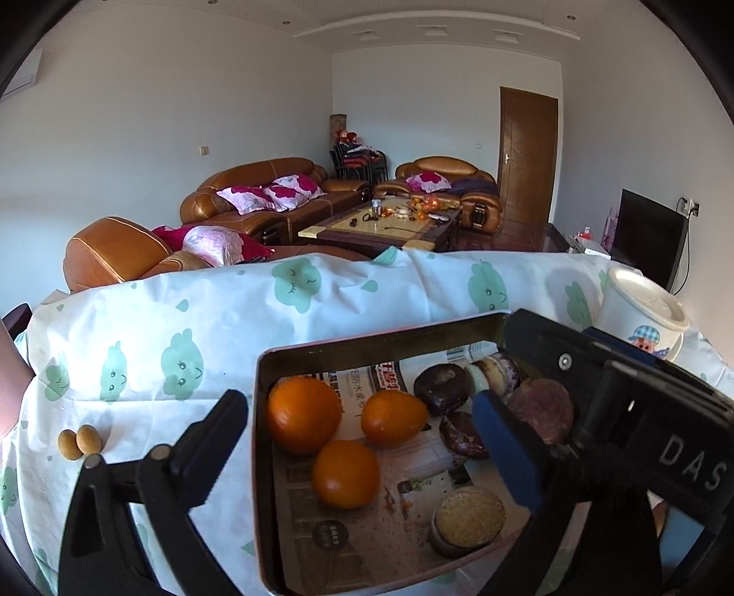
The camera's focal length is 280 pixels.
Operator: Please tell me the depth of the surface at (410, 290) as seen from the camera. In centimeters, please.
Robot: 23.3cm
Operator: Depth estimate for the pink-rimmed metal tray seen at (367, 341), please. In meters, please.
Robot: 0.192m
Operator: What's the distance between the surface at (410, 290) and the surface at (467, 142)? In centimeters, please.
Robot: 421.1cm
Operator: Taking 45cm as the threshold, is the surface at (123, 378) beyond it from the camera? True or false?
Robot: false
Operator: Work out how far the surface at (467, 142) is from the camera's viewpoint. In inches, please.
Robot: 129.7in
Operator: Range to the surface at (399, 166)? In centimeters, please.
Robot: 362.1cm
